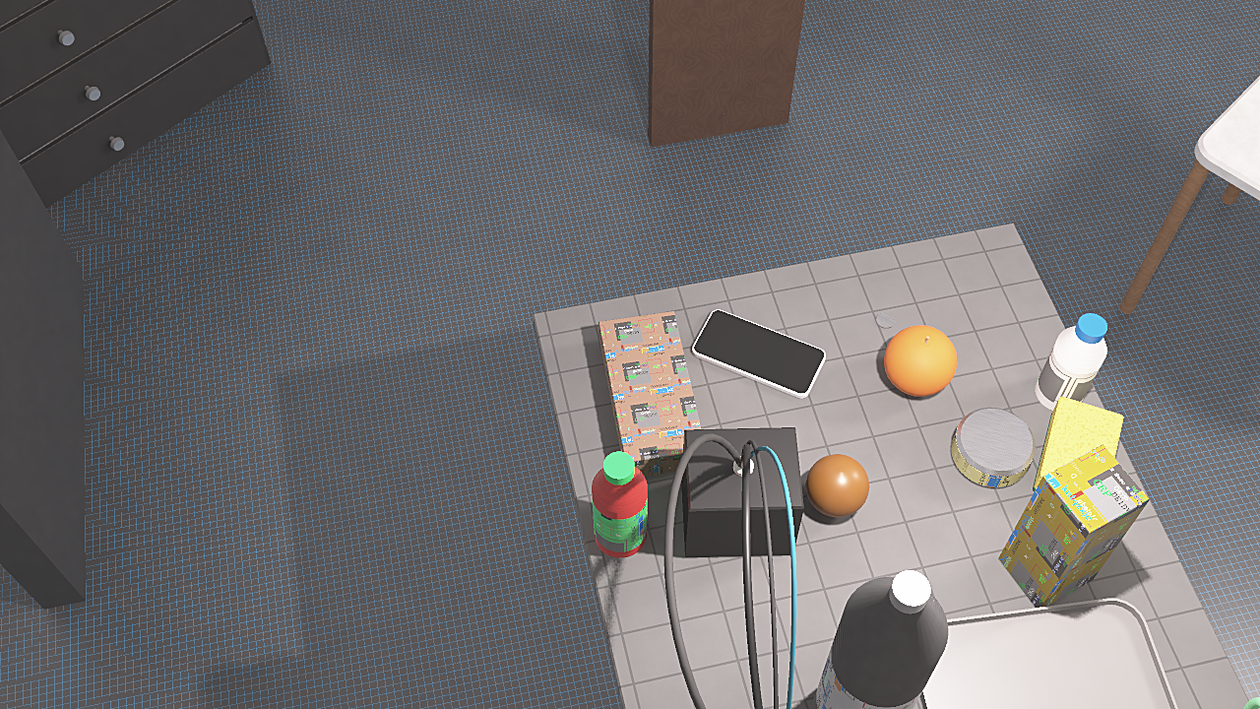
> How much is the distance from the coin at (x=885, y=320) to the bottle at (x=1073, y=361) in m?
0.23 m
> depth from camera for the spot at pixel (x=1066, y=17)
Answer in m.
3.05 m
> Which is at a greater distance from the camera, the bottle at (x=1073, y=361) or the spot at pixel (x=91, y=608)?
The spot at pixel (x=91, y=608)
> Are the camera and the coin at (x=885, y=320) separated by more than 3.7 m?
No
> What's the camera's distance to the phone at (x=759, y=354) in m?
1.53 m
